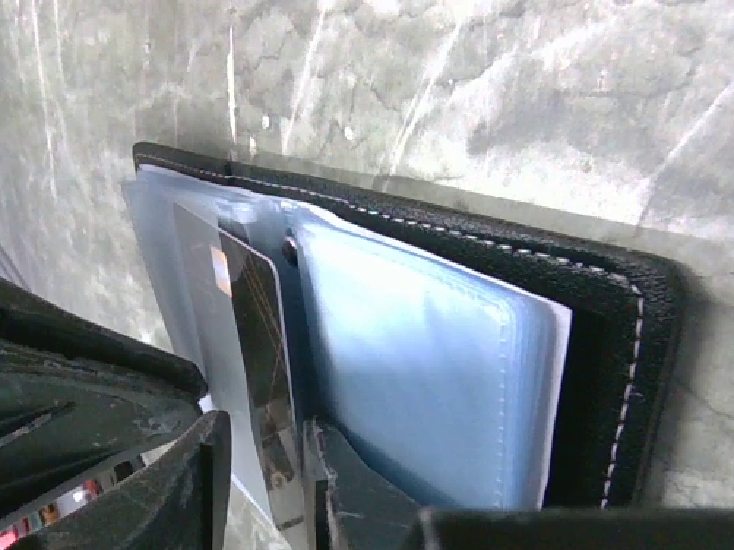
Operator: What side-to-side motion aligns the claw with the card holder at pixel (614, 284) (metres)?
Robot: 0.044 m right
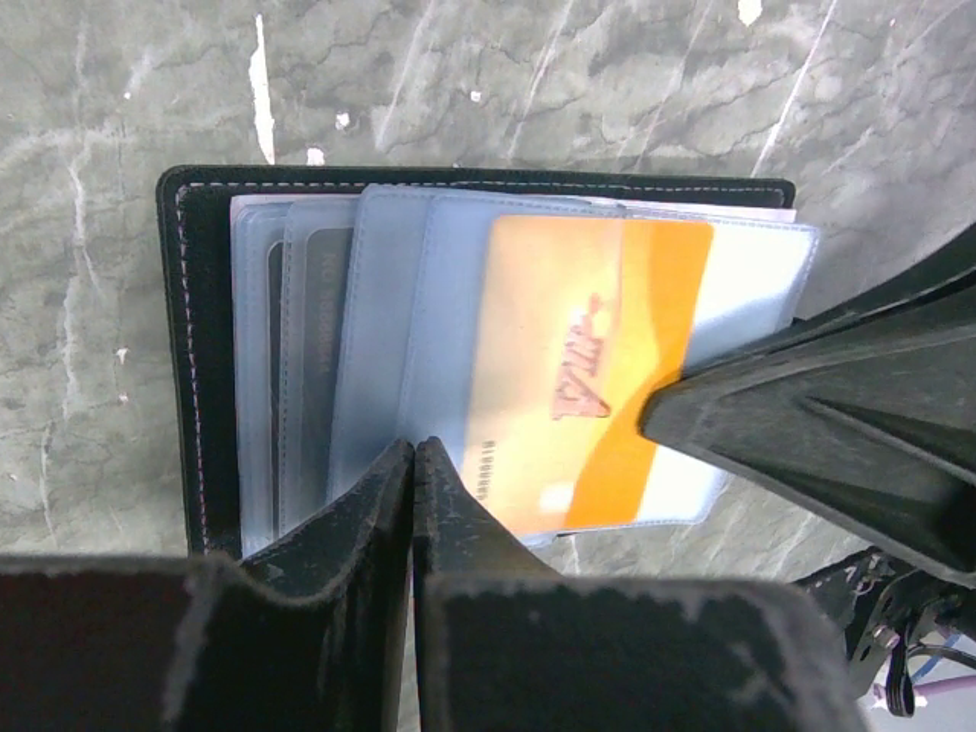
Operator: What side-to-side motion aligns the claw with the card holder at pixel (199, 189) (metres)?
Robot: 0.037 m left
